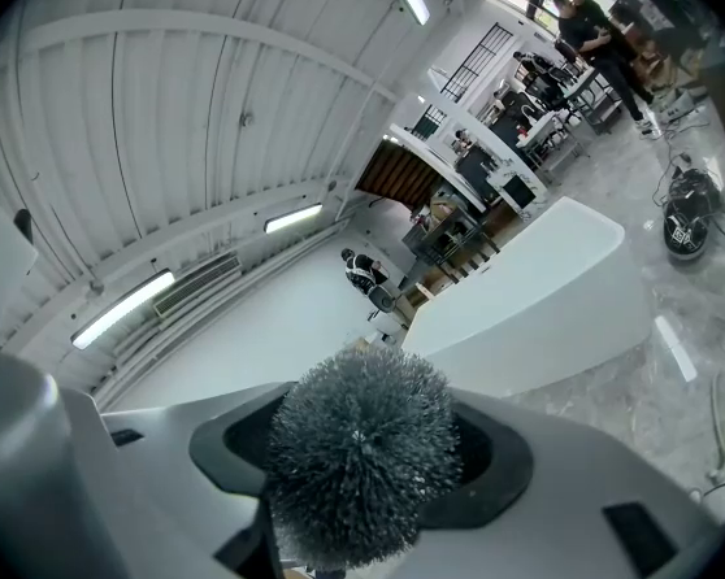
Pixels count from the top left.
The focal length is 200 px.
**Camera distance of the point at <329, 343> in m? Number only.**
3.15

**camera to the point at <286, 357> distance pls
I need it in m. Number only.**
2.73

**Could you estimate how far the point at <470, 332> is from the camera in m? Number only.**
0.91

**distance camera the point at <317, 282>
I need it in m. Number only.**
3.63

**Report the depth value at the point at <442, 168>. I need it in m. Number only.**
2.93

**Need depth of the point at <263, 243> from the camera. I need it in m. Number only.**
2.85

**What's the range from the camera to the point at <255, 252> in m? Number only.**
2.85

